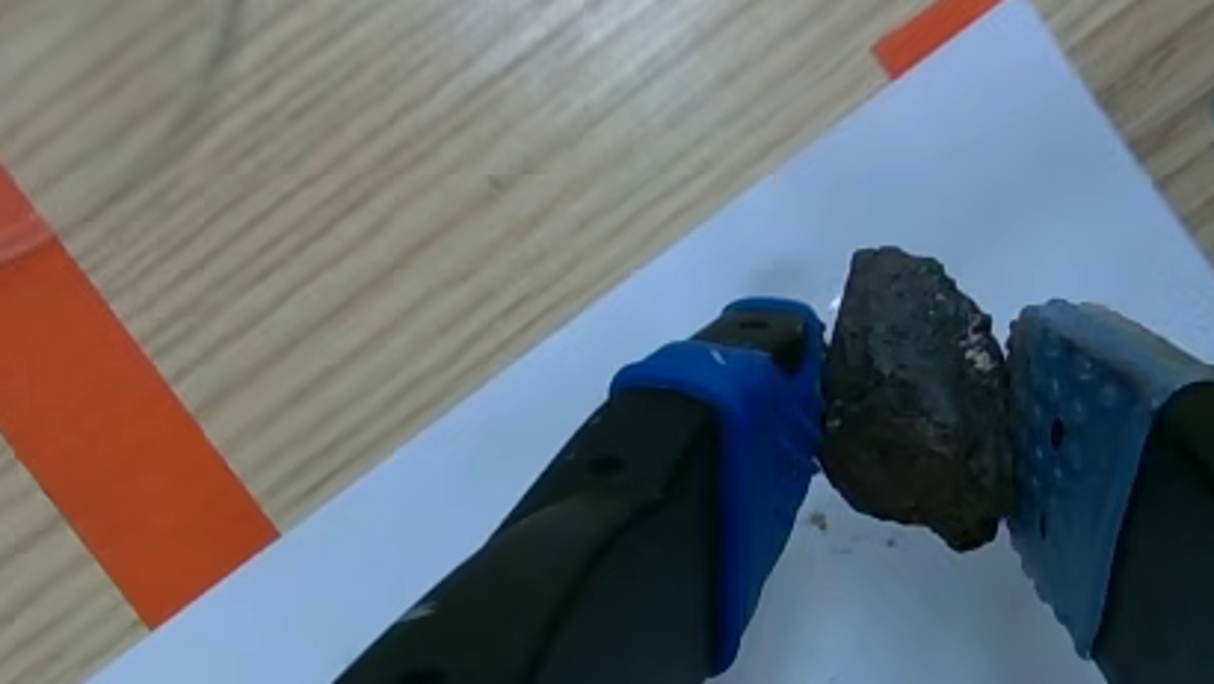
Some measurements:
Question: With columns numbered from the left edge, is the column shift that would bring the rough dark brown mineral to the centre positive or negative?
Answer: Negative

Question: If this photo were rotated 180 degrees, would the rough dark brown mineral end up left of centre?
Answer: Yes

